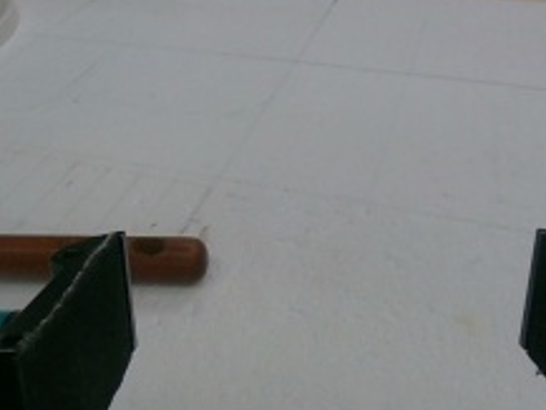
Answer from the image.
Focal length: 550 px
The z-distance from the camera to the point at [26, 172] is 11.4 in.
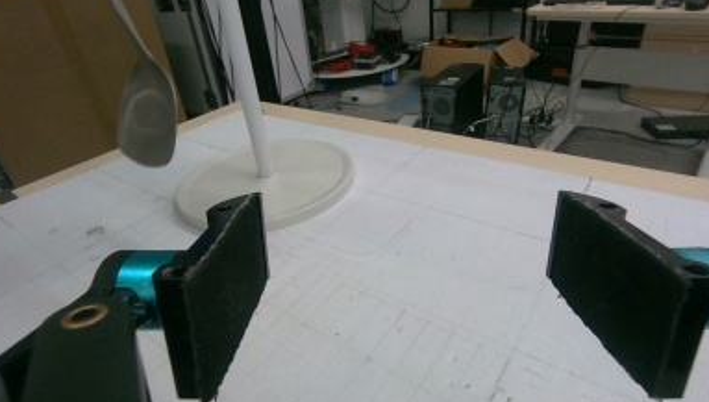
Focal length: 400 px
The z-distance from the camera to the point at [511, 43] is 96.4 in.
